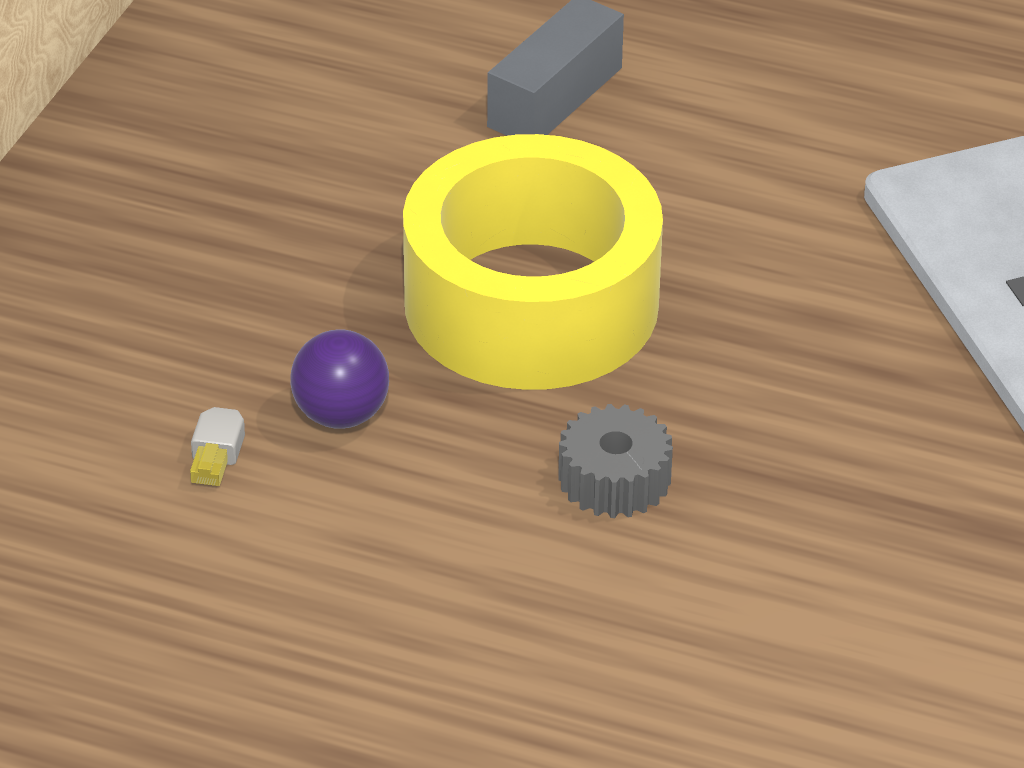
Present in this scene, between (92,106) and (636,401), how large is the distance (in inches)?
12.02

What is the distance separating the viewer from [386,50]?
1647mm

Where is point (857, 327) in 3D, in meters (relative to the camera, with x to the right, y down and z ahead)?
(0.144, -0.024, 1.511)

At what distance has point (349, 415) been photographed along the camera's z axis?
4.734 ft

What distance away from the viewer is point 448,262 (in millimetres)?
1466

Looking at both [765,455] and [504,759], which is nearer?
[504,759]

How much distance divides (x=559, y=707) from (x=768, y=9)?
446 millimetres

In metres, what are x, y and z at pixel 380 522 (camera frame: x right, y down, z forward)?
(-0.052, 0.055, 1.424)

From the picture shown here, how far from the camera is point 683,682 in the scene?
1.363 metres

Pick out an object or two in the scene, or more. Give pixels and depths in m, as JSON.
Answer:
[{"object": "block", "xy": [555, 69], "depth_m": 1.587}, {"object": "plug", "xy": [216, 444], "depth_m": 1.440}]

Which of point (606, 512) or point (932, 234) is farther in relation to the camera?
point (932, 234)

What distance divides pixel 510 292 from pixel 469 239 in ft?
0.279

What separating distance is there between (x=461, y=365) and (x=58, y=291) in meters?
0.178

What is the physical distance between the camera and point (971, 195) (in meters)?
1.556

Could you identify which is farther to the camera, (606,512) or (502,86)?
(502,86)

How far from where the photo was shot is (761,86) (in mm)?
1630

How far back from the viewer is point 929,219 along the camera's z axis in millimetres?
1544

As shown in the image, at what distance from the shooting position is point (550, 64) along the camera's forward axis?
1.589 metres
